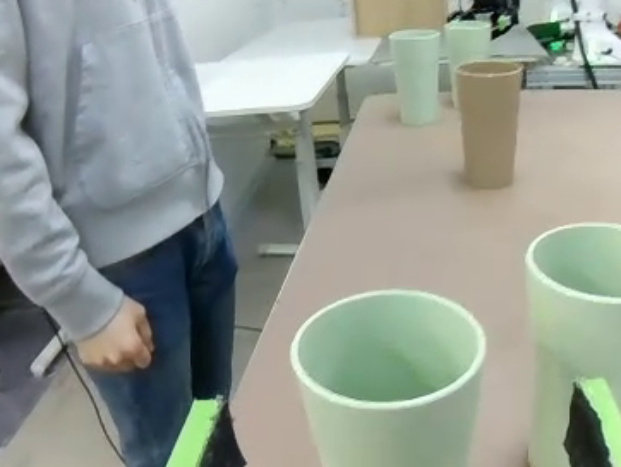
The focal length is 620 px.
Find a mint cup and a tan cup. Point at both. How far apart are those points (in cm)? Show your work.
Mint cup: pixel (388, 363), depth ~ 32.2 cm
Tan cup: pixel (491, 86), depth ~ 74.3 cm
Offset across the image ~ 28.8 cm
Depth offset = 74.3 - 32.2 = 42.1 cm
Distance = sqrt(offset across the image**2 + depth offset**2) = sqrt(28.8**2 + 42.1**2) = 51.0 cm
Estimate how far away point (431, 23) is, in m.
2.512
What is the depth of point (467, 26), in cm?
107.9
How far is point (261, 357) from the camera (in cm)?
53.3
